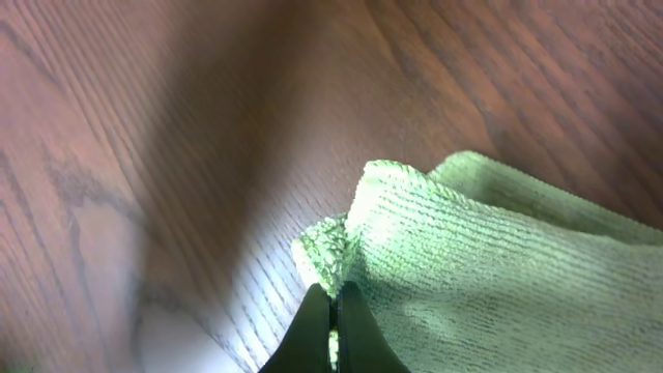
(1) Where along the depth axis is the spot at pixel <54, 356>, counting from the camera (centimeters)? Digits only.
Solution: 21.9
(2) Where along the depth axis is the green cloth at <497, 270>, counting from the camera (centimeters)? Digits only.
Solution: 15.2
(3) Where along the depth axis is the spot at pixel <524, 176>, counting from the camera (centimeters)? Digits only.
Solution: 17.2
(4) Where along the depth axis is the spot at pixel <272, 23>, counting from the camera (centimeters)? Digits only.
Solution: 21.3
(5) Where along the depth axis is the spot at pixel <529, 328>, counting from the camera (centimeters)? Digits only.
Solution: 16.1
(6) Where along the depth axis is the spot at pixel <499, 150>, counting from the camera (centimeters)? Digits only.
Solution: 17.9
